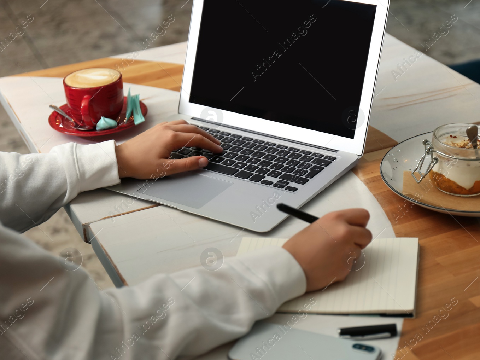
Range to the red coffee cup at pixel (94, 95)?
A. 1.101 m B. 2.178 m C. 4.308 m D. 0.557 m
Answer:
A
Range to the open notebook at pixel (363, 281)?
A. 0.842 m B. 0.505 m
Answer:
A
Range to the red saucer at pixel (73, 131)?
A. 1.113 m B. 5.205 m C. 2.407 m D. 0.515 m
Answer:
A
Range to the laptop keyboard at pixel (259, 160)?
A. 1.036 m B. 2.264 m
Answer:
A
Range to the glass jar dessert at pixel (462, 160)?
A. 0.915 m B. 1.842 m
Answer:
A
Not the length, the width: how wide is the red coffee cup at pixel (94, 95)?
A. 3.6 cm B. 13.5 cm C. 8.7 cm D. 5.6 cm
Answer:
C
